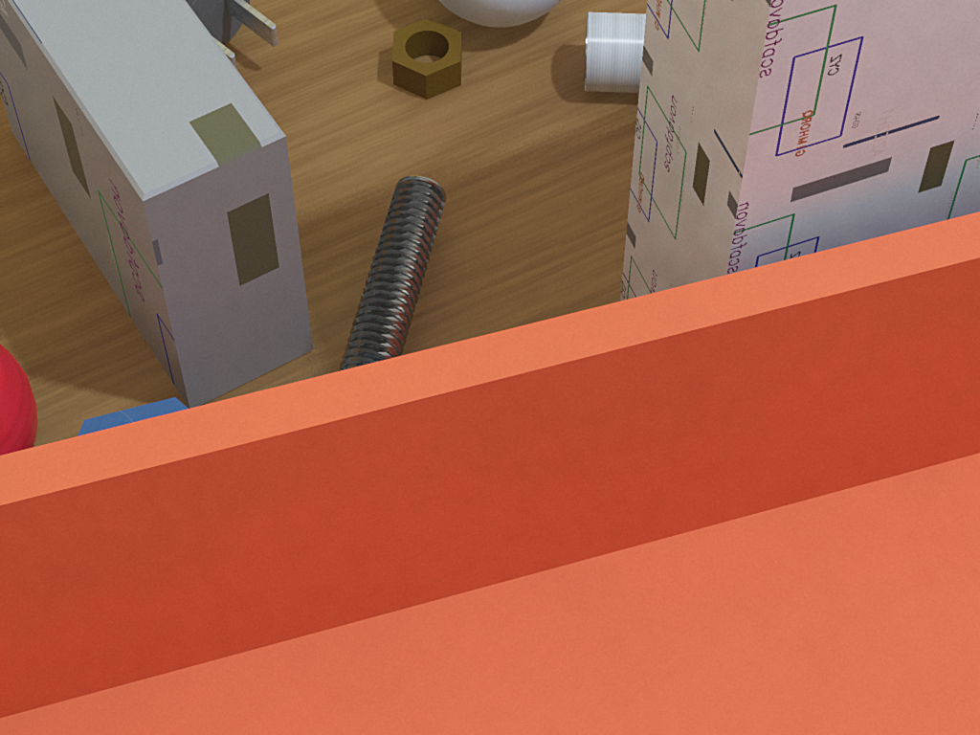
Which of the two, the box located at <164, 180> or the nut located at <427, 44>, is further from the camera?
The nut
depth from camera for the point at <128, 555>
34.3 cm
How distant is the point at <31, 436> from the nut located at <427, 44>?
14.3 cm
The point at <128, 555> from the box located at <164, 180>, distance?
6.9 cm
